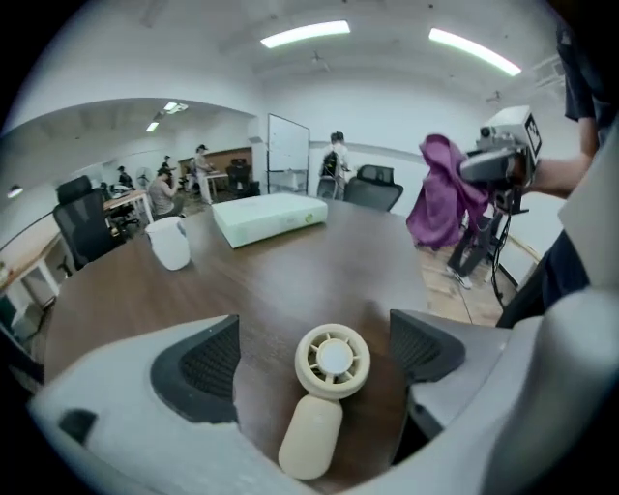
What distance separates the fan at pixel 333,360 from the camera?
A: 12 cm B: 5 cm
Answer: A: 12 cm
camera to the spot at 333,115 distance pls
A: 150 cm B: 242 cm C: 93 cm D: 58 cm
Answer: B: 242 cm
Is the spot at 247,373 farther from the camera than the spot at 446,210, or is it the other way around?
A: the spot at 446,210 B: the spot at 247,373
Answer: A: the spot at 446,210
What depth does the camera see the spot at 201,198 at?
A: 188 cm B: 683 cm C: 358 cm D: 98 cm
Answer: C: 358 cm
